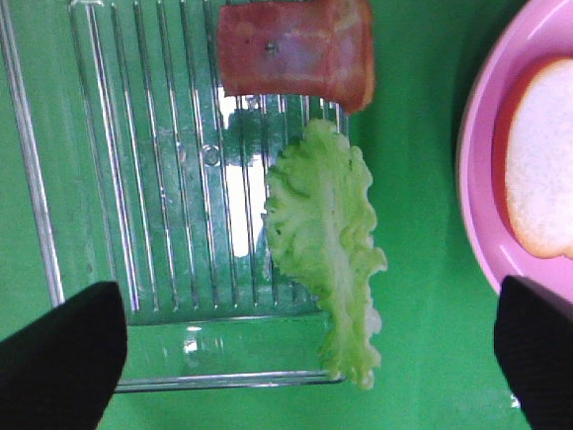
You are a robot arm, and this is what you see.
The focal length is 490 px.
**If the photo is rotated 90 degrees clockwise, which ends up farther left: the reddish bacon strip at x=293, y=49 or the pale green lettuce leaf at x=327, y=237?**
the pale green lettuce leaf

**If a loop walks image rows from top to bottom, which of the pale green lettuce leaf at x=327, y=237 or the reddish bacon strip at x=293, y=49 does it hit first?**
the reddish bacon strip

